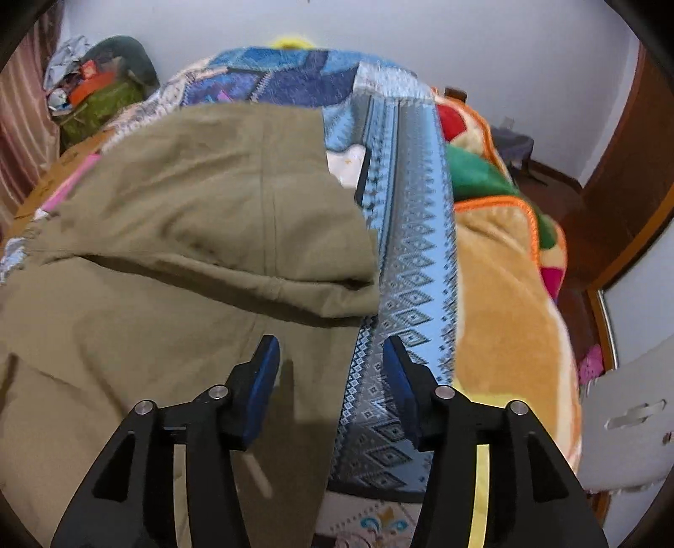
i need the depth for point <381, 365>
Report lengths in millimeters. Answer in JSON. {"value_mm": 146}
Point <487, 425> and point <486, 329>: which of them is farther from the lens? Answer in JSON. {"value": "point <486, 329>"}
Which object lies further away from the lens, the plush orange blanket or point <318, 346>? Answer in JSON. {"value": "plush orange blanket"}
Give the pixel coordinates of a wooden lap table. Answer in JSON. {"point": null}
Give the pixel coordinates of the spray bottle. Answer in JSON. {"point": null}
